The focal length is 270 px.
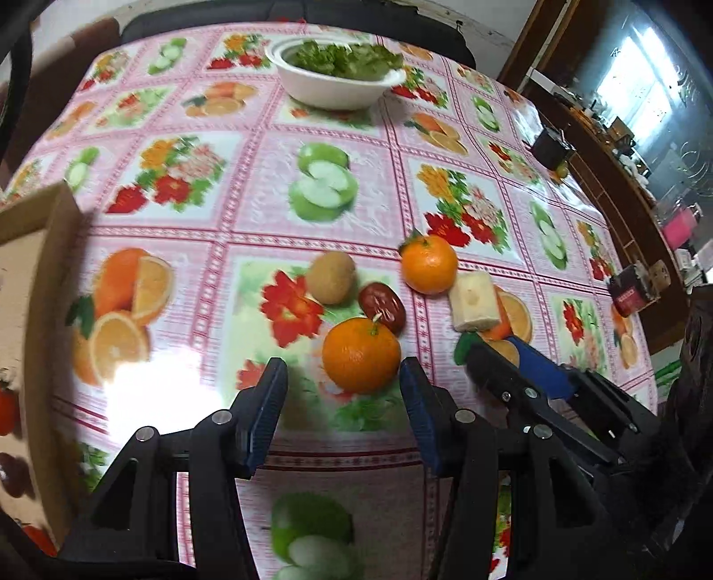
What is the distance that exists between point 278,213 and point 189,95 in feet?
0.733

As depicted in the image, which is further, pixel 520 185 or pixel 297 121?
pixel 520 185

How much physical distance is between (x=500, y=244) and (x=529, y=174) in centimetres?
18.1

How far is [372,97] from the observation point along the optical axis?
221 millimetres

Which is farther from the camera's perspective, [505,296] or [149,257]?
[505,296]

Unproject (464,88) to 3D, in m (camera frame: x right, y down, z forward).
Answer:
(0.201, -0.337, 0.328)

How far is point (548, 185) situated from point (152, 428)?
17.88 inches

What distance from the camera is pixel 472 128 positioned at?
30.2 centimetres

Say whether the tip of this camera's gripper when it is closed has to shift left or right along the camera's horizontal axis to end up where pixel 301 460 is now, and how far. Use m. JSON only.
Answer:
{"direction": "left", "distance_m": 0.019}

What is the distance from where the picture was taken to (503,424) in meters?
0.136

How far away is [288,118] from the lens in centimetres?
21.8

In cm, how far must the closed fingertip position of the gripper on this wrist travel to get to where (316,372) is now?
1.4

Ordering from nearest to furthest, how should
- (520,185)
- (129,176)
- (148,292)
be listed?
(148,292) → (129,176) → (520,185)

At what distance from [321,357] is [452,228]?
14.1 centimetres

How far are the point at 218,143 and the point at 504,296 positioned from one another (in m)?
0.258

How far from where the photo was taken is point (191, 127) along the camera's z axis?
192mm

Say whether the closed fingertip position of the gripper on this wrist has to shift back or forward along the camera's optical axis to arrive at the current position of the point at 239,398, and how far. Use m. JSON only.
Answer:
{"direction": "back", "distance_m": 0.044}

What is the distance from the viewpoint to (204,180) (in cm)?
17.0

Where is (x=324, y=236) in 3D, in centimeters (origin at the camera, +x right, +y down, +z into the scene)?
(-1.1, -3.5, 16.9)

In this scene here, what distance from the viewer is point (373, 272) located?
0.165 m

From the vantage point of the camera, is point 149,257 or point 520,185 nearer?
point 149,257

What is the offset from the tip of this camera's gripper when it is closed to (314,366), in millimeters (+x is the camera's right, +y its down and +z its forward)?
(-14, 2, 3)

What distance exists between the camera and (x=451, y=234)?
19.5 centimetres

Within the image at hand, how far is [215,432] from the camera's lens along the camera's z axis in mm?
67

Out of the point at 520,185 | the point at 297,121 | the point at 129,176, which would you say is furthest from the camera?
the point at 520,185

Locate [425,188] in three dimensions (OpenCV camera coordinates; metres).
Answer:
(0.069, -0.087, 0.211)

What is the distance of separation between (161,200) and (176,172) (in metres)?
0.029
